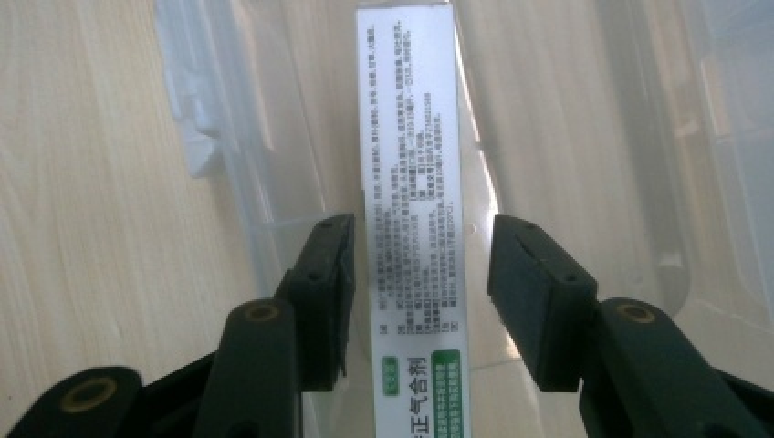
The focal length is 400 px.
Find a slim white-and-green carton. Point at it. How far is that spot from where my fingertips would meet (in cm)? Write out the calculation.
Where the fingertips would meet: at (417, 241), depth ≈ 11.2 cm
Slim white-and-green carton: at (411, 183), depth ≈ 10.9 cm
Ahead = object depth − fingertip depth = 10.9 − 11.2 = -0.3 cm
Right of the fingertips ≈ -0.2 cm
Down from the fingertips ≈ -1.6 cm
Total distance = √(ahead² + right² + down²) = √((-0.3)² + (-0.2)² + (-1.6)²) = 1.6 cm
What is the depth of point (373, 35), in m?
0.109
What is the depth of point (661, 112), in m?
0.203
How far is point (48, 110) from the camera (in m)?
0.209
